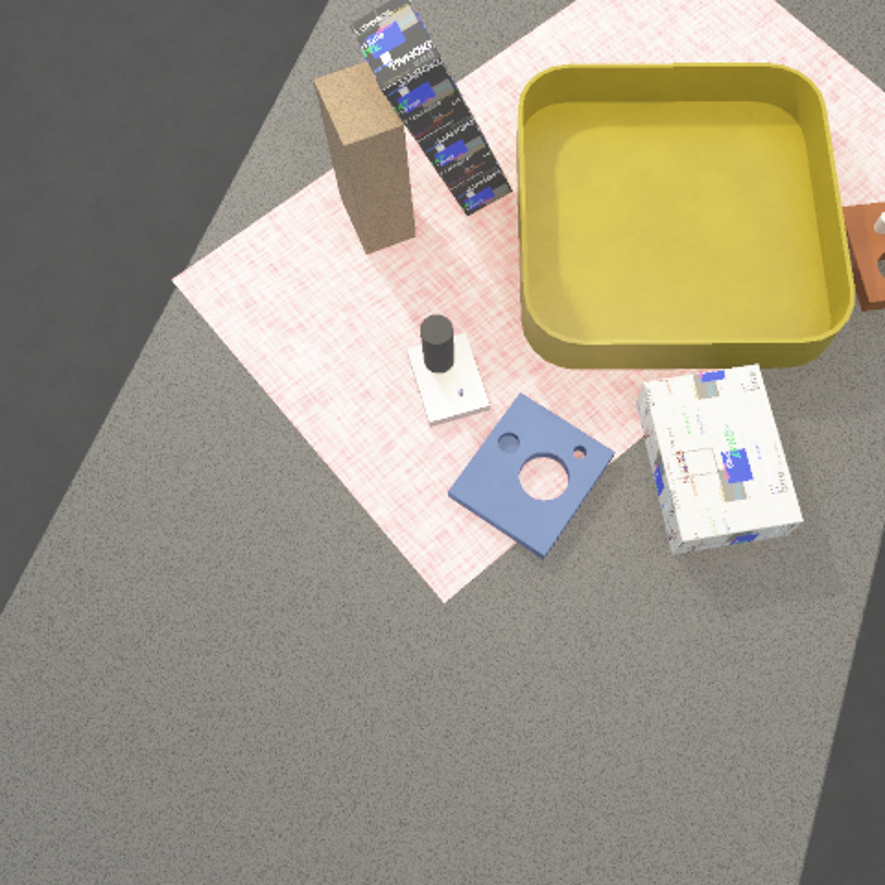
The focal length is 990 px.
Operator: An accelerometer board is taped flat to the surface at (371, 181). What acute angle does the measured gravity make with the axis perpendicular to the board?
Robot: 90 degrees.
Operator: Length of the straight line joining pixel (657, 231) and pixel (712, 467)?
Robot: 0.253 metres.
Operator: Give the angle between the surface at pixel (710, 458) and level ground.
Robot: 0 degrees.
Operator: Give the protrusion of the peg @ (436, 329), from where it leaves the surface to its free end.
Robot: 0.060 metres.
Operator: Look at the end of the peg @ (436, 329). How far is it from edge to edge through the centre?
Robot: 0.028 metres.
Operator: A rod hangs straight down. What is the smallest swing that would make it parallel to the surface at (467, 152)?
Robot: 0 degrees.
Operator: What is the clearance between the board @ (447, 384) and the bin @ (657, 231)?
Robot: 0.051 metres.
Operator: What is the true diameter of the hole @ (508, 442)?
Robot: 0.019 metres.
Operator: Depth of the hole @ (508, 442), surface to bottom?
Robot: 0.008 metres.
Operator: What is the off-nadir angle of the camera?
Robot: 20 degrees.
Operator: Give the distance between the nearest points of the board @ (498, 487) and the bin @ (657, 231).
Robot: 0.043 metres.
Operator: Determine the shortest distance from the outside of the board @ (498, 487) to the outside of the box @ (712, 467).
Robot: 0.030 metres.
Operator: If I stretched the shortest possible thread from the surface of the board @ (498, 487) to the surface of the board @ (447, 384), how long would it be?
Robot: 0.015 metres.
